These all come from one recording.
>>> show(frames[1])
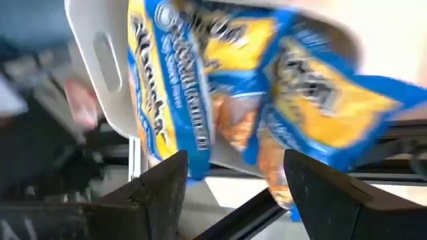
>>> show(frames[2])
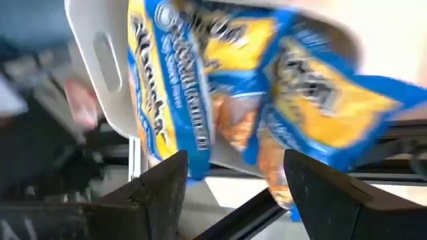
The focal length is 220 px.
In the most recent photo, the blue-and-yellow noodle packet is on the right.
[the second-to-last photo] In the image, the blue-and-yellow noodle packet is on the right.
